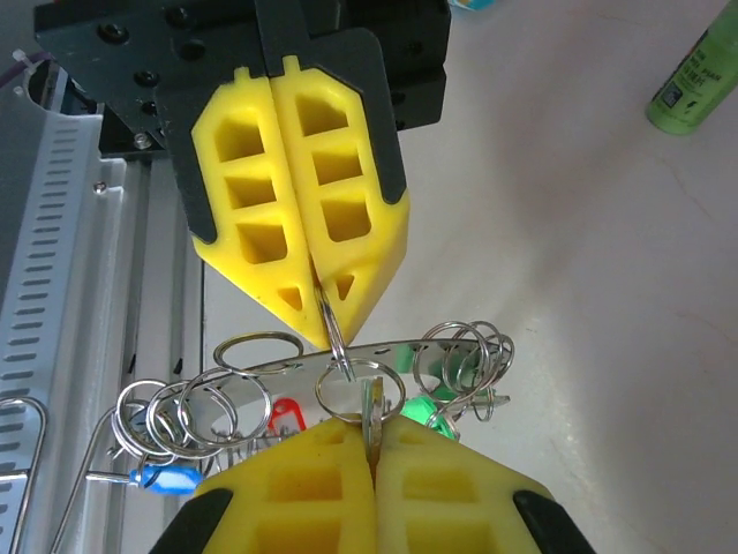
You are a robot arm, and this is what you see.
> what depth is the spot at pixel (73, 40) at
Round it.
About 10 centimeters
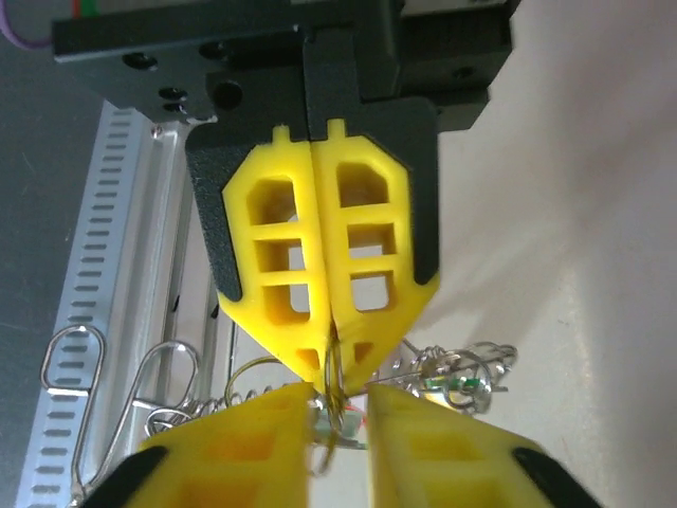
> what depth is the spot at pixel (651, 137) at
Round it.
About 33 centimeters
